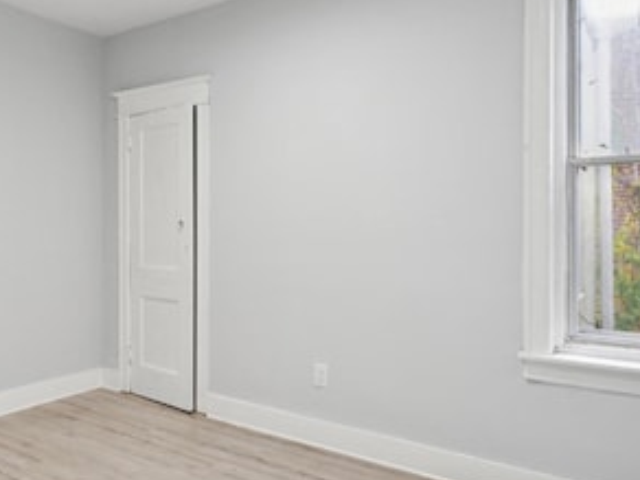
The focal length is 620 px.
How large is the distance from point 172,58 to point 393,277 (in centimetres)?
212

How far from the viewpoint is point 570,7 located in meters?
3.04

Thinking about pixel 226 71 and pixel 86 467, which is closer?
pixel 86 467

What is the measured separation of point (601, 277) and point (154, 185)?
2.68m

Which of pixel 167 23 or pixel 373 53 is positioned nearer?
pixel 373 53

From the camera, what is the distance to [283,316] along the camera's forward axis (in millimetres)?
3706

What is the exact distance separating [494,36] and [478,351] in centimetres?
147

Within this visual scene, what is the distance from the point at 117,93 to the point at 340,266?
7.13ft

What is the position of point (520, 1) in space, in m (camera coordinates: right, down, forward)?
(0.86, -1.08, 3.02)

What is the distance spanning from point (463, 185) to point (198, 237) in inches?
67.3

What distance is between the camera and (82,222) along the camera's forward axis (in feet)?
14.2

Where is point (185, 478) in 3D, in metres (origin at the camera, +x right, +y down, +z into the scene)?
(-0.67, 1.17, 3.00)

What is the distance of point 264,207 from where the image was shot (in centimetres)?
375

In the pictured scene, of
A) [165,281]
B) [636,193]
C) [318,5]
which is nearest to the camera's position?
[636,193]

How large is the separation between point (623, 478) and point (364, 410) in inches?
44.6

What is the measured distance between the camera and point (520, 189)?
3.06 meters

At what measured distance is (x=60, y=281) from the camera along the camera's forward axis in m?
4.13

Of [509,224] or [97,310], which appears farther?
[97,310]

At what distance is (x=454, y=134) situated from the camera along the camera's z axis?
10.5 ft

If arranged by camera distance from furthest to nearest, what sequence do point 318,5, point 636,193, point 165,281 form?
point 165,281 → point 318,5 → point 636,193

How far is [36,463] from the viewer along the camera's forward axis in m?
3.00

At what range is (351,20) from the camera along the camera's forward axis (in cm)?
344

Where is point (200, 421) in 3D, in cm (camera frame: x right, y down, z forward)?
(-77, 115, 389)
